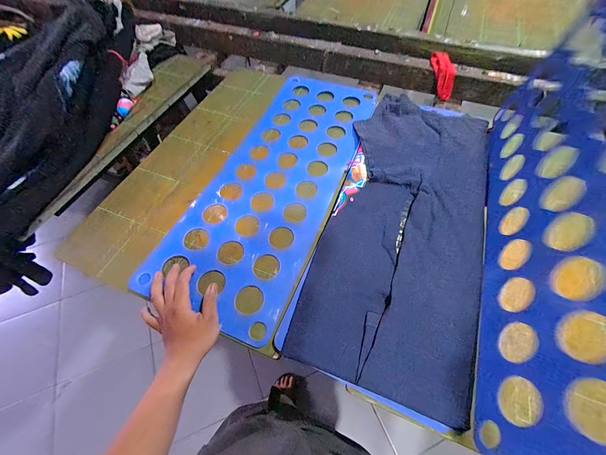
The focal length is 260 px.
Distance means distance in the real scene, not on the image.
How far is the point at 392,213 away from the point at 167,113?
579mm

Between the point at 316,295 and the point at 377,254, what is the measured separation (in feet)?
0.352

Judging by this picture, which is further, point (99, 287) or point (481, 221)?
point (99, 287)

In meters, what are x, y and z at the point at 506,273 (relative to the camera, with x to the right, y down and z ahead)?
(0.249, 0.056, 0.319)

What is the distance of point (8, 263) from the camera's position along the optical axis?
494 millimetres

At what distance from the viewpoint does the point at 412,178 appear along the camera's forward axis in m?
0.450

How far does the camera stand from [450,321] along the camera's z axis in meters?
0.329

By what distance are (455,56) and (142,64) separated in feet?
2.511

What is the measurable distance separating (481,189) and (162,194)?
55.4cm

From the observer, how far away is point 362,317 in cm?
34.0

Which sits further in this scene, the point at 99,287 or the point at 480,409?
the point at 99,287

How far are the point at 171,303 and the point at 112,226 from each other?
0.630 ft

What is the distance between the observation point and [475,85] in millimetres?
591

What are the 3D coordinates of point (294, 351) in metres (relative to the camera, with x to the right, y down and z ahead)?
(-0.010, 0.158, 0.331)

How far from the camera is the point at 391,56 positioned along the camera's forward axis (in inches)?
24.37

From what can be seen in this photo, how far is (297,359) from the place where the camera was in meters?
0.330

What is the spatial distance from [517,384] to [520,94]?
0.473m

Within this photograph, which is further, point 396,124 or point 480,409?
point 396,124

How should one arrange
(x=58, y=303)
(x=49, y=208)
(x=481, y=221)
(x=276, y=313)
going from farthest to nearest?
(x=58, y=303) → (x=49, y=208) → (x=481, y=221) → (x=276, y=313)

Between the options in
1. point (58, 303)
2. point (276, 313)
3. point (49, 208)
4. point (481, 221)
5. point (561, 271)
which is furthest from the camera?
point (58, 303)

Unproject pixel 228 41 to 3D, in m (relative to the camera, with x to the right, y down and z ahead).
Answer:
(-0.215, -0.539, 0.756)

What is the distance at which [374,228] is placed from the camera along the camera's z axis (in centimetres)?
40.7

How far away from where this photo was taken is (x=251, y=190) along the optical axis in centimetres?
47.1
